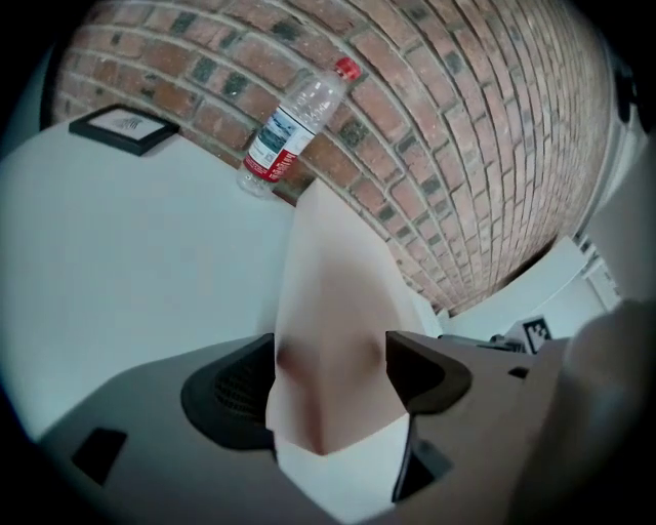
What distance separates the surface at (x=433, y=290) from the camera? 67.6 centimetres.
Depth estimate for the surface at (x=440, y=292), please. 71.0 centimetres.
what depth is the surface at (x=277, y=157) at 17.2 centimetres.
